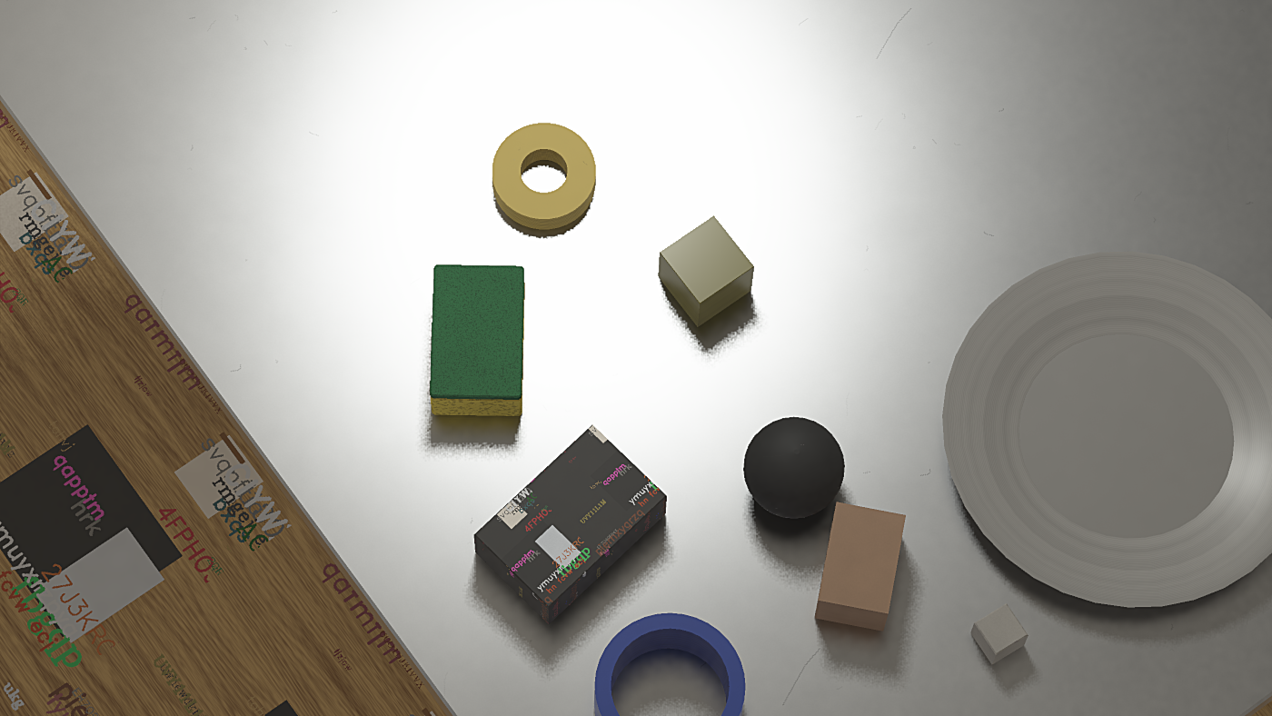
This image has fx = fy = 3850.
Query: If you measured straight from the block at column 859, row 566 to the cube at column 998, row 633 with a ruler, what would you get, in m?
Result: Approximately 0.10 m.
Query: Distance of the spot at pixel column 1178, row 462 relative to the sponge at column 477, row 340, in m?
Result: Approximately 0.47 m.
Query: Say the depth of the block at column 859, row 566. Give it in m.
Result: Approximately 2.50 m.
Query: How far would I have to move to get from the spot at pixel column 559, row 203 to the ball at column 793, row 467 in a straight line, in m?
Result: Approximately 0.26 m.
